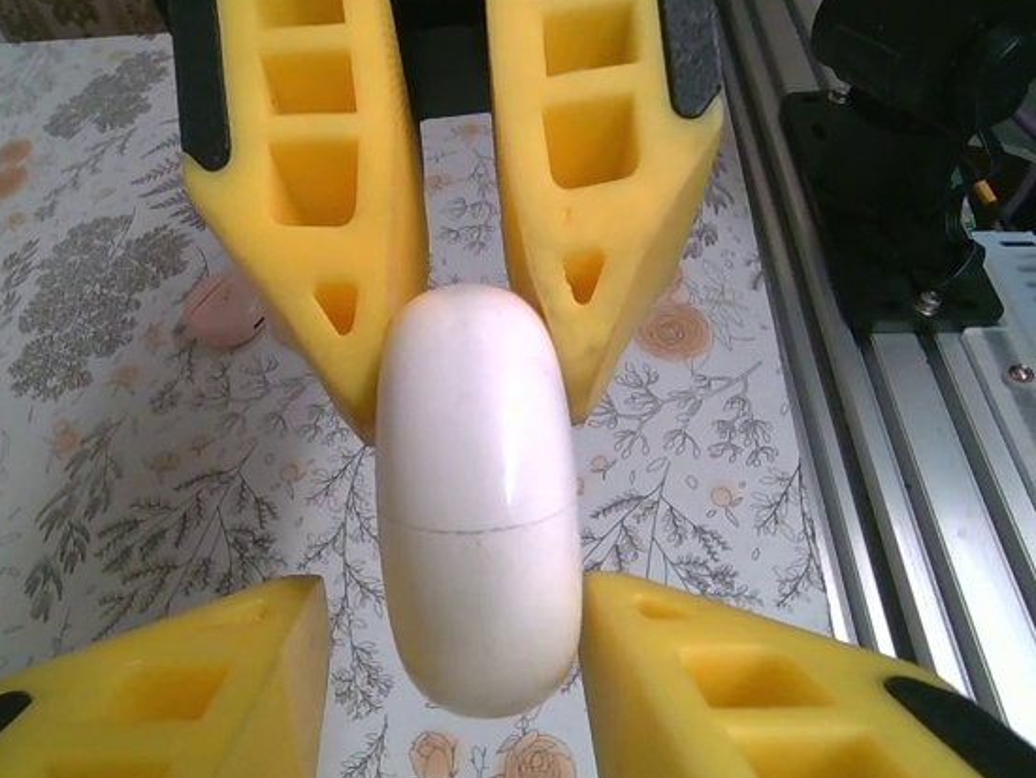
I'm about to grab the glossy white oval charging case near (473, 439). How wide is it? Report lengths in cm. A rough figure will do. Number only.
2
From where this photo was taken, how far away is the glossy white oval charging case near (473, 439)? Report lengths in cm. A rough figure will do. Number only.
7
